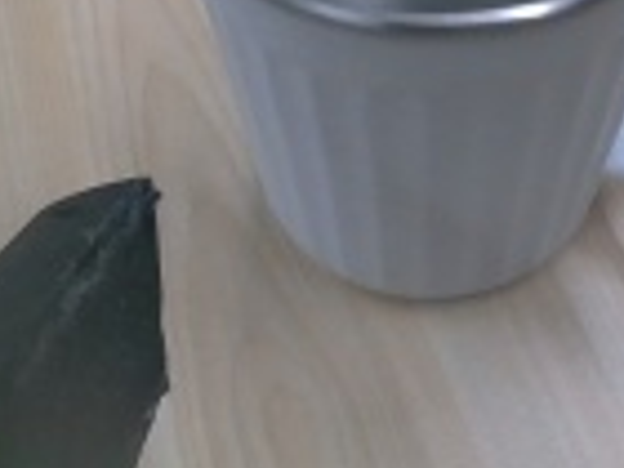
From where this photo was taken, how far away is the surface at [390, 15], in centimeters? About 12.8 cm.
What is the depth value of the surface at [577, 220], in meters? Around 0.206 m.
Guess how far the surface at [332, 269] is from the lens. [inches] Close to 8.4 in.
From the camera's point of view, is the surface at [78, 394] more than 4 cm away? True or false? True.
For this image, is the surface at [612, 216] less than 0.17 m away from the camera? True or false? False.
